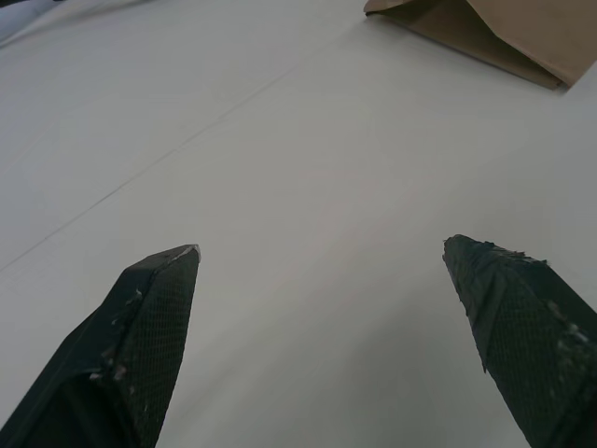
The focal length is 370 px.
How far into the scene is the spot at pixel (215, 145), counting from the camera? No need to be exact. 25 cm.
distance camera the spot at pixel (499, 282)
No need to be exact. 8 cm.
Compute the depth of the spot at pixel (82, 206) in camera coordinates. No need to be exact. 25 cm.
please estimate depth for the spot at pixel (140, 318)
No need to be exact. 6 cm.
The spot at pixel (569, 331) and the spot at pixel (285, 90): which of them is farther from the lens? The spot at pixel (285, 90).
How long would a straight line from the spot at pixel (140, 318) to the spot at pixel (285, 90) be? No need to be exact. 24 cm.
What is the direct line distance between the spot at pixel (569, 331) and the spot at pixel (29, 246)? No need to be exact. 28 cm.
